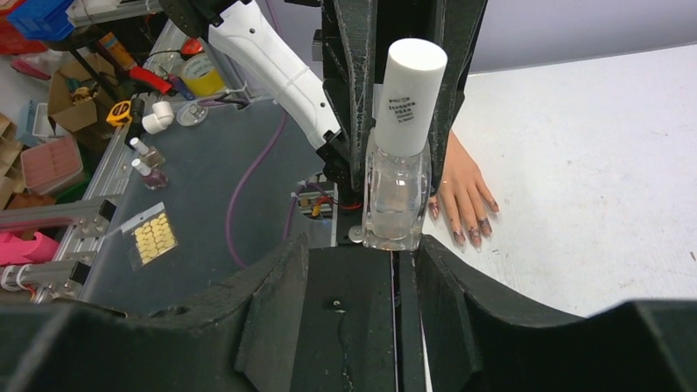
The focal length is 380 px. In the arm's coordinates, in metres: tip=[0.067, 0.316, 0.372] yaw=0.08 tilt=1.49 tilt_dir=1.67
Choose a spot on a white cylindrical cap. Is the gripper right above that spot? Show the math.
White cylindrical cap: pixel (413, 91)
Going straight down, the gripper lands at: (422, 390)
Gap right in the image ≈ 0.028 m (as if seen from straight overhead; perspective puts the point's pixel left of the landing spot)
Gap up in the image ≈ 0.007 m
Image right, in the arm's axes = (cos(yaw), sin(yaw)) = (cos(0.08), sin(0.08)) = (0.997, 0.080)
Image up, in the arm's axes = (-sin(yaw), cos(yaw)) = (-0.080, 0.997)
Move = gap right × image right + gap up × image up = 0.028 × (0.997, 0.080) + 0.007 × (-0.080, 0.997) = (0.027, 0.009) m
New position = tip + move = (0.067, 0.316) + (0.027, 0.009) = (0.094, 0.325) m
Length of the move = √(0.027² + 0.009²) = 0.028 m
Lined up (within 0.02 m)? 0.028 ≥ 0.02, so no
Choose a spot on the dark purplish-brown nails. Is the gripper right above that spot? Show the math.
Dark purplish-brown nails: pixel (473, 231)
Going straight down, the gripper lands at: (422, 390)
Gap right in the image ≈ 0.087 m
Gap up in the image ≈ 0.196 m
Image right, in the arm's axes = (cos(yaw), sin(yaw)) = (cos(0.08), sin(0.08)) = (0.997, 0.080)
Image up, in the arm's axes = (-sin(yaw), cos(yaw)) = (-0.080, 0.997)
Move = gap right × image right + gap up × image up = 0.087 × (0.997, 0.080) + 0.196 × (-0.080, 0.997) = (0.071, 0.202) m
New position = tip + move = (0.067, 0.316) + (0.071, 0.202) = (0.138, 0.518) m
Length of the move = √(0.071² + 0.202²) = 0.214 m
Lined up (within 0.02 m)? 0.214 ≥ 0.02, so no
